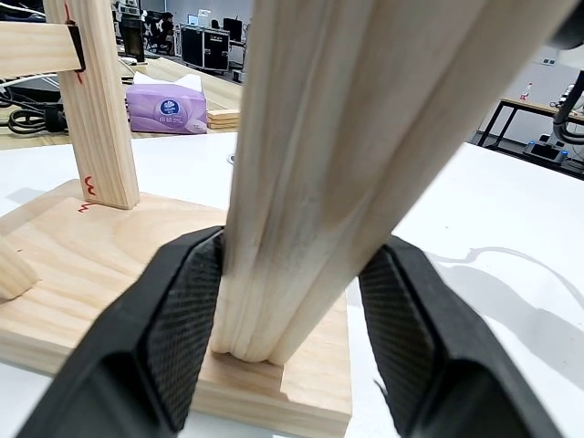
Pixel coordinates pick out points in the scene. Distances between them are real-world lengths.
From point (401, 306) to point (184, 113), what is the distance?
47.6 cm

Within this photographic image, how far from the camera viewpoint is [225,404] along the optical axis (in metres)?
0.12

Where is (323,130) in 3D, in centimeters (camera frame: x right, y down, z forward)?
(0.7, -2.0, 5.6)

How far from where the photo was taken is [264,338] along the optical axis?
110 millimetres

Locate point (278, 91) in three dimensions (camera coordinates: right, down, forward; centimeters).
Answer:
(-0.2, -2.7, 5.5)

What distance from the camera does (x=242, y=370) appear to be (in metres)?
0.12

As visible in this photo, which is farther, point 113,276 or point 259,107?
point 113,276

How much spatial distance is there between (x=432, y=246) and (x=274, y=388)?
233mm

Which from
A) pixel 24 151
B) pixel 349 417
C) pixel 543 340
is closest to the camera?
pixel 349 417

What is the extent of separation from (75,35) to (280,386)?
0.742 ft

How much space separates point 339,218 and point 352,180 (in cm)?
1.1

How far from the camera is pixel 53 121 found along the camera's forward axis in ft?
1.24

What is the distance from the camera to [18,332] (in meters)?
0.12

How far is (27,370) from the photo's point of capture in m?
0.12

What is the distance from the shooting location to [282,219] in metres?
0.07

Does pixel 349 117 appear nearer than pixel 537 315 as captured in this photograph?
Yes

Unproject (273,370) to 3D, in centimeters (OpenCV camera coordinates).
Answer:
(-0.7, 6.4, 12.1)

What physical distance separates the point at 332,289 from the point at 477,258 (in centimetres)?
26.5

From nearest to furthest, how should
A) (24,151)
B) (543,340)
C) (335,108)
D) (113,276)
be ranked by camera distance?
(335,108) < (113,276) < (543,340) < (24,151)

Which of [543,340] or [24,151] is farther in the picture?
[24,151]

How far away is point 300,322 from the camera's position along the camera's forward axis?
101 millimetres

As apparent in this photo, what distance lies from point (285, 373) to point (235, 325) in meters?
0.04

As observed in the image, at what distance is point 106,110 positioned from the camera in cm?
19.3
